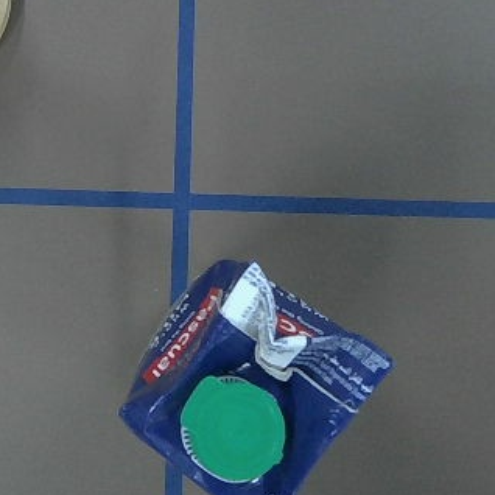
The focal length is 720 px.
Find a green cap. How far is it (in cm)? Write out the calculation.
Position in the image: (232, 431)
Edge pixels: (186, 406), (280, 454)
Size in the image = √((280 - 186)² + (454 - 406)²) = 106 px
Physical size ≈ 3.3 cm
Distance from the camera = focal length × physical size / size in the image = 720 × 3.3 / 106 = 22.4 cm
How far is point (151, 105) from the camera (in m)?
0.45
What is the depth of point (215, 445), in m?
0.23
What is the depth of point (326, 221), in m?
0.44
